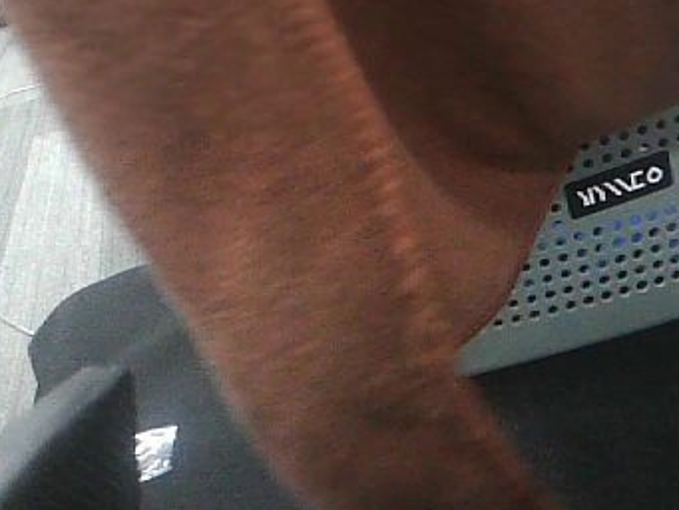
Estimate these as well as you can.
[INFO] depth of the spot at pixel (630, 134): 0.454 meters
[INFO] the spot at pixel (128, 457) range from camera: 0.121 meters
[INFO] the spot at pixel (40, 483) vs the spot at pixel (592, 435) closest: the spot at pixel (40, 483)
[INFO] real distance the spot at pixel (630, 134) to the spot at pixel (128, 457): 0.379 meters
